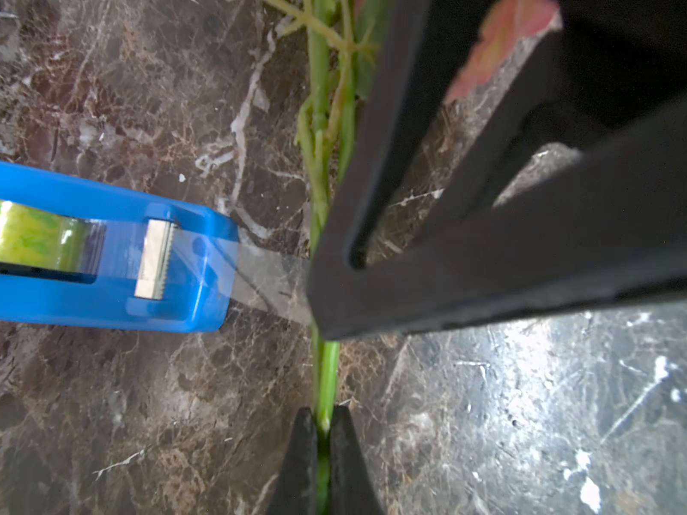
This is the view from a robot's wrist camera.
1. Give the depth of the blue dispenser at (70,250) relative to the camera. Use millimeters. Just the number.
98
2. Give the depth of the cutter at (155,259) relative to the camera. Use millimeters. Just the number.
93
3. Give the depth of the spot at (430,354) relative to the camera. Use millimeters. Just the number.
130
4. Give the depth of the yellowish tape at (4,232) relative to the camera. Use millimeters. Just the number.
83
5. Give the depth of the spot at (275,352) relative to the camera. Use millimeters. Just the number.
130
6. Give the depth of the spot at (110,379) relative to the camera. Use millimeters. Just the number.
128
